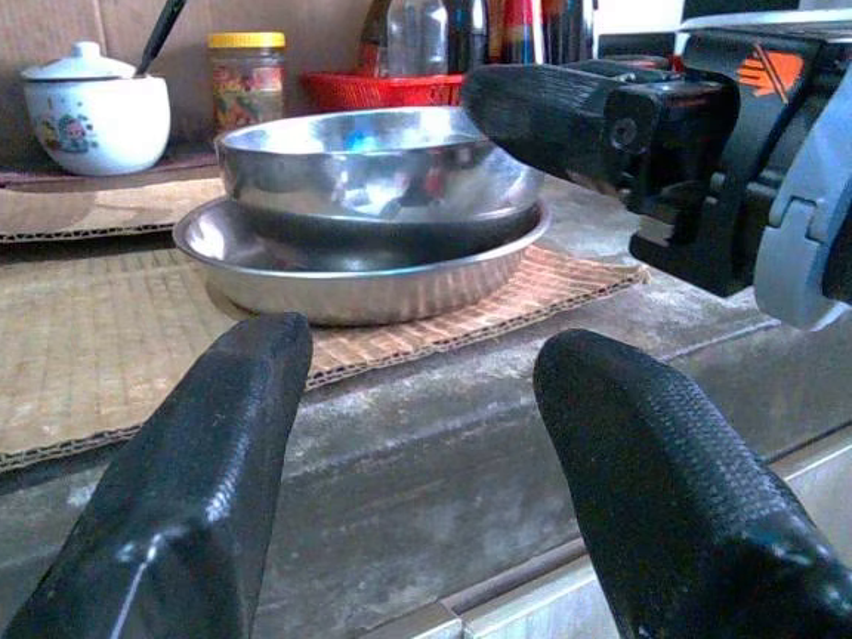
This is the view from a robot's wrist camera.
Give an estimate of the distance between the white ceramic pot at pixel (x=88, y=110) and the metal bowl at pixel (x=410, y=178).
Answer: 38.4cm
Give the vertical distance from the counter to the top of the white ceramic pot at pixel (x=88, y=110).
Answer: 9.1cm
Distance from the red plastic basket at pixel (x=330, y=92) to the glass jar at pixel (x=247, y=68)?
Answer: 8.5cm
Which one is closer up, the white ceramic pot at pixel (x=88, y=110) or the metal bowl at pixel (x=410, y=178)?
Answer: the metal bowl
